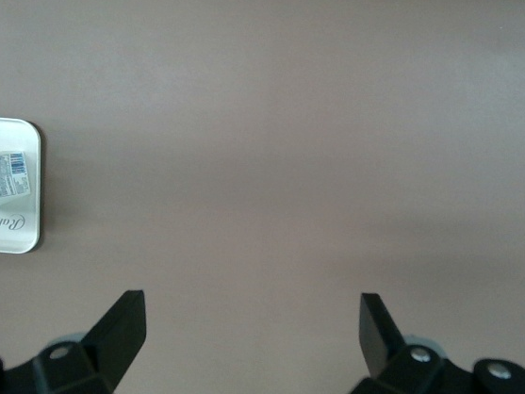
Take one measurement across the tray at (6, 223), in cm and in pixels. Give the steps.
Physical size: about 22.0 cm
Opposite edges: (9, 119), (9, 253)
Size in pixels = 253 - 119 = 134 px
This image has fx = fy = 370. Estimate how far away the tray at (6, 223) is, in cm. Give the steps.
Distance from the camera = focal length * physical size / size in pixels = 370 * 22.0 / 134 = 60.7 cm
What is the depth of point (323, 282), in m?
0.604
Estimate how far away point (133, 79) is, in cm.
57.2
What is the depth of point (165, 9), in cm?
56.0
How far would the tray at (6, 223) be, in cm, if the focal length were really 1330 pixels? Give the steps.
Distance from the camera = focal length * physical size / size in pixels = 1330 * 22.0 / 134 = 218.4 cm
